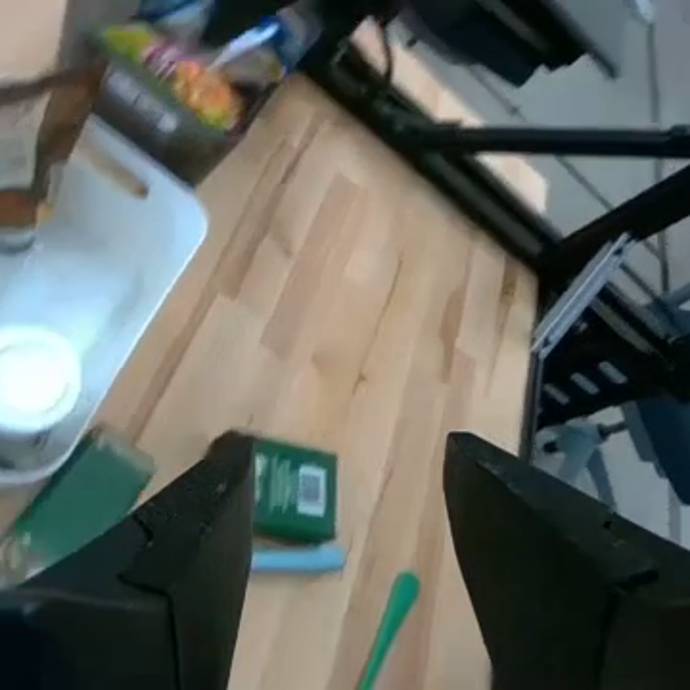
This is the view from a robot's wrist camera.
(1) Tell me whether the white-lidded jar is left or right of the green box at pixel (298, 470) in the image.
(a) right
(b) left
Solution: b
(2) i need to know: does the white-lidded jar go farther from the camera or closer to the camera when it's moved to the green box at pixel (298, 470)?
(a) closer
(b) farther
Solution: b
